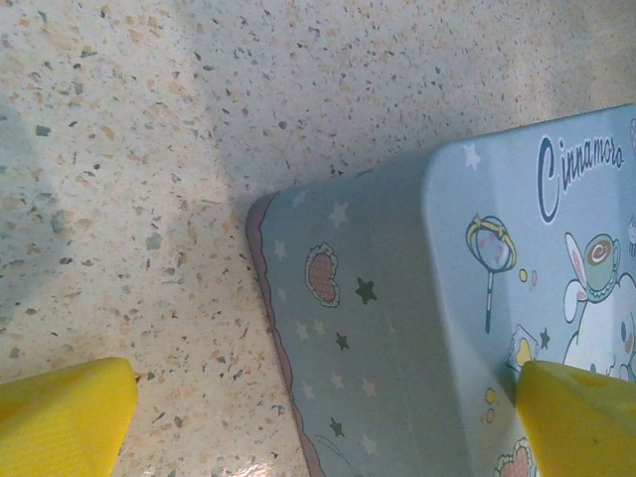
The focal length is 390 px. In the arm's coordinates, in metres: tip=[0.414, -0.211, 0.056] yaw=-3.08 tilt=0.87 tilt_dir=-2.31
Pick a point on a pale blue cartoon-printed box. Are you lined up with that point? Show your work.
Pale blue cartoon-printed box: at (424, 273)
Where the gripper would land, going straight down: (236, 350)
Gap right in the image ≈ 0.004 m
Gap up in the image ≈ 0.026 m
Image right, in the arm's axes = (cos(yaw), sin(yaw)) = (cos(-3.08), sin(-3.08)) = (-0.998, -0.062)
Image up, in the arm's axes = (-sin(yaw), cos(yaw)) = (0.062, -0.998)
Move = gap right × image right + gap up × image up = 0.004 × (-0.998, -0.062) + 0.026 × (0.062, -0.998) = (-0.002, -0.026) m
New position = tip + move = (0.414, -0.211) + (-0.002, -0.026) = (0.412, -0.237) m
Distance to move = √((-0.002)² + (-0.026)²) = 0.026 m
Lined up (within 0.02 m)? 0.026 ≥ 0.02, so no
